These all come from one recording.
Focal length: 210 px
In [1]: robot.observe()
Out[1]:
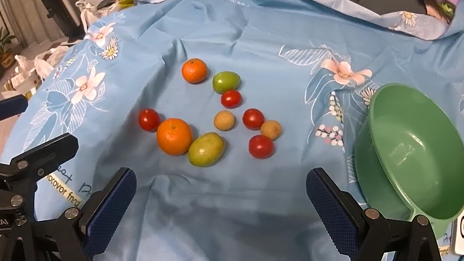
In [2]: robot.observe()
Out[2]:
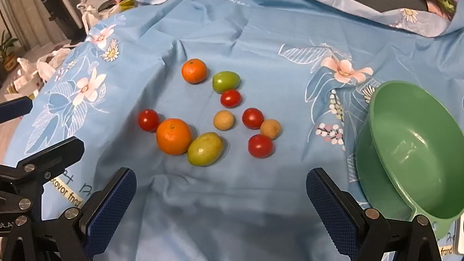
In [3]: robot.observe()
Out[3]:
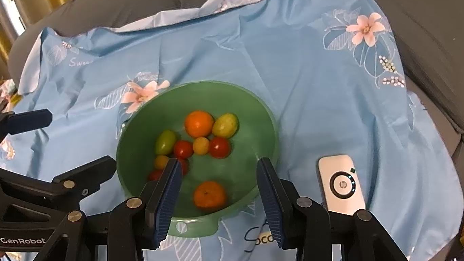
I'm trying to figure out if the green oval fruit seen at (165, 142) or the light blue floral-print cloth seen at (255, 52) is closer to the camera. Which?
The green oval fruit.
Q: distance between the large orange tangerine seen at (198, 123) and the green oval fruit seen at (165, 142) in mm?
58 millimetres.
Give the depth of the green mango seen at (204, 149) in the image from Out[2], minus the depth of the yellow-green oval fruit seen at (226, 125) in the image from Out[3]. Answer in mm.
-81 millimetres.
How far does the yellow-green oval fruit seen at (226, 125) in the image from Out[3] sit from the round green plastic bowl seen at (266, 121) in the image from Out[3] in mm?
70 millimetres.
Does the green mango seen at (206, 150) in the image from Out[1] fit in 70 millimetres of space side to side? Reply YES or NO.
YES.
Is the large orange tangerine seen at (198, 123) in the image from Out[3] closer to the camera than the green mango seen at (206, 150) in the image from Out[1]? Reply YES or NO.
NO.
